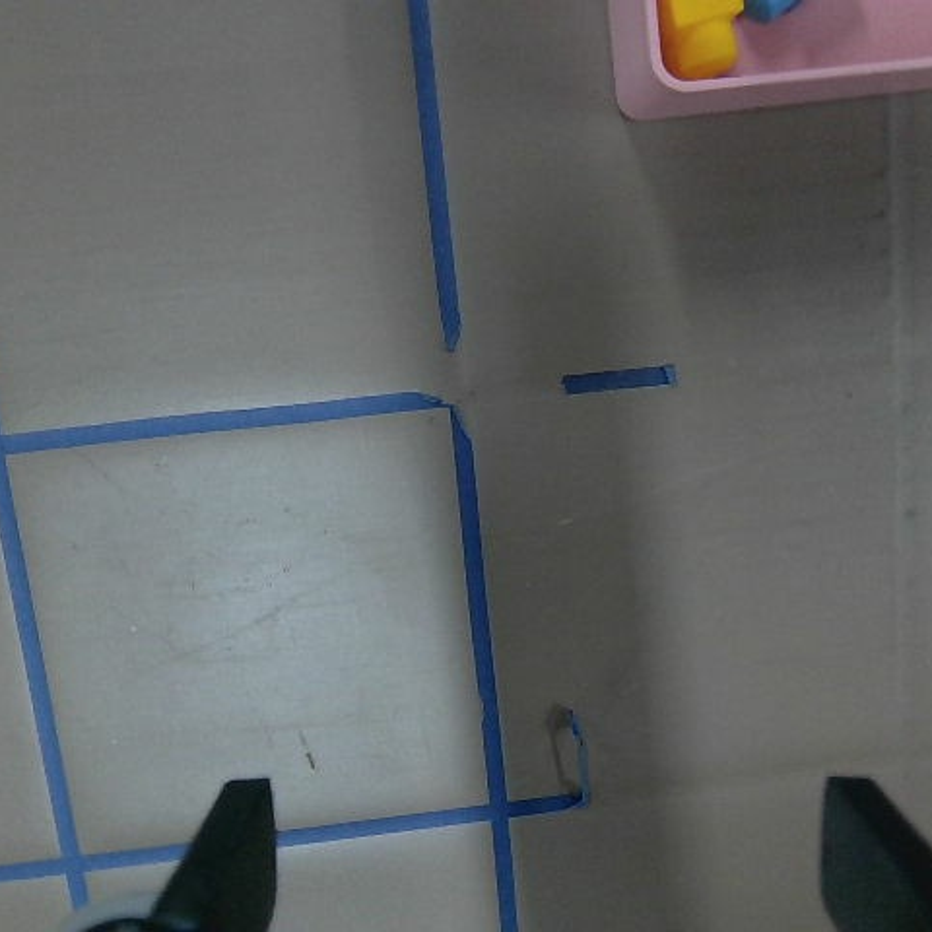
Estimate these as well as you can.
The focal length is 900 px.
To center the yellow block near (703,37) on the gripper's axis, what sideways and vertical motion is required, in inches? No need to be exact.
3 right, then 9 up
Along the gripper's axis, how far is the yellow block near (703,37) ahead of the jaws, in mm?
261
